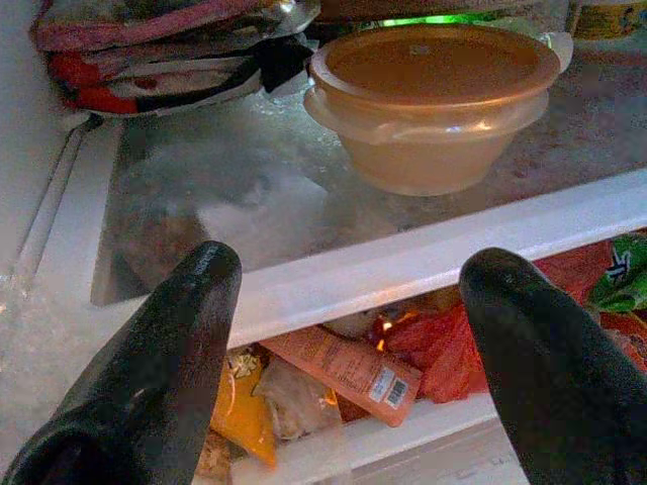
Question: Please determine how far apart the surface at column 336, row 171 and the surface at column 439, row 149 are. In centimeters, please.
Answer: 9.0

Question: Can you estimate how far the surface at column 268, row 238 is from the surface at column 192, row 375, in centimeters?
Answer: 18.8

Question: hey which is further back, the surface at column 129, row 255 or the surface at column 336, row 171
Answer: surface at column 336, row 171

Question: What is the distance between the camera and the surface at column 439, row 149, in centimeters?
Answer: 23.5

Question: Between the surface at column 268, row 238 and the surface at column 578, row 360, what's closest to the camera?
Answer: surface at column 578, row 360

